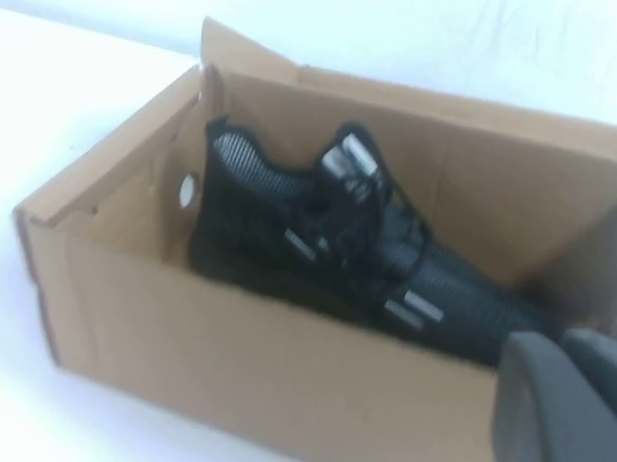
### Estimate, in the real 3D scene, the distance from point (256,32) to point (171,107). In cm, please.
Roughly 31.3 centimeters

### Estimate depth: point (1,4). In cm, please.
Roughly 95.5 centimeters

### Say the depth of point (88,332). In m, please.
Roughly 0.431 meters

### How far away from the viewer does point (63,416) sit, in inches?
Roughly 17.6 inches

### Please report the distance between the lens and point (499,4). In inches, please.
Roughly 26.8 inches

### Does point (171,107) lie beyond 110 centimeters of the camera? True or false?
False

